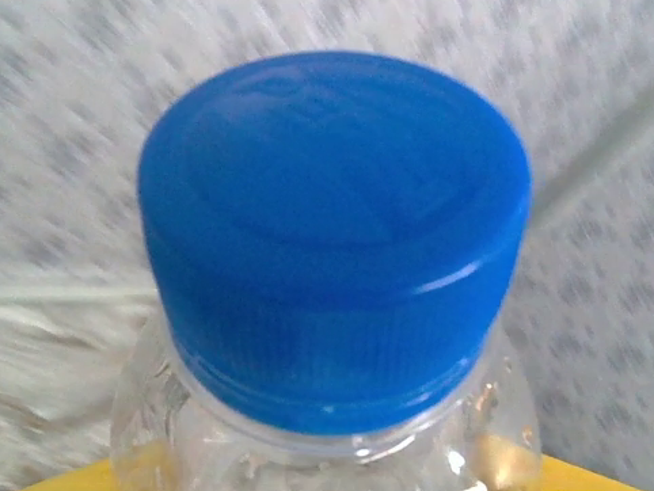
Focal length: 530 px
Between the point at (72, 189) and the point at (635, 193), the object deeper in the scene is the point at (635, 193).
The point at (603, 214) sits 0.770 metres from the camera.
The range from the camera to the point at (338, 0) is 0.448 metres.
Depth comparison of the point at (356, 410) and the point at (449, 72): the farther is the point at (449, 72).
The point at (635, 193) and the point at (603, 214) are 0.051 metres apart.
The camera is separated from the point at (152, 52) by 0.419 metres.
